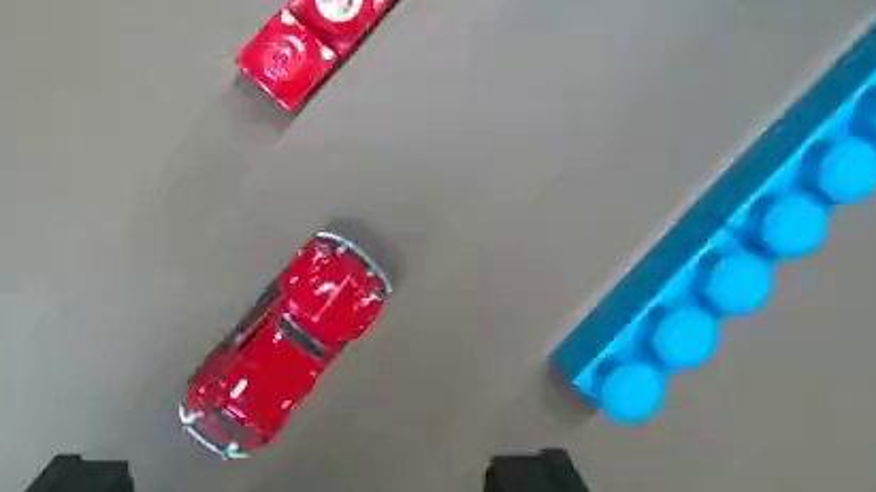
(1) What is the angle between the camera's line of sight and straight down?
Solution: 13°
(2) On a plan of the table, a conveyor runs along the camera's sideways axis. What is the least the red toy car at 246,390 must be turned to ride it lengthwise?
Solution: 48°
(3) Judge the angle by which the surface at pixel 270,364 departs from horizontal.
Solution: 2°
